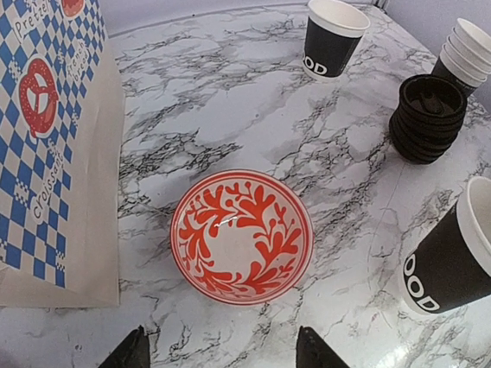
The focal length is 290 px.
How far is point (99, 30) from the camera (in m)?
0.259
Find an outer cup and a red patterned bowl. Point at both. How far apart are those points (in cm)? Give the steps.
Outer cup: at (453, 39), depth ≈ 29.1 cm
Red patterned bowl: at (242, 236), depth ≈ 27.2 cm
Gap in the image plane ≈ 41.6 cm
Depth gap = 29.1 - 27.2 = 1.9 cm
Straight-line distance = √(gap in the image plane² + depth gap²) = √(41.6² + 1.9²) = 41.6 cm
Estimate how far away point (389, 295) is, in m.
0.258
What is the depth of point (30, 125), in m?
0.143
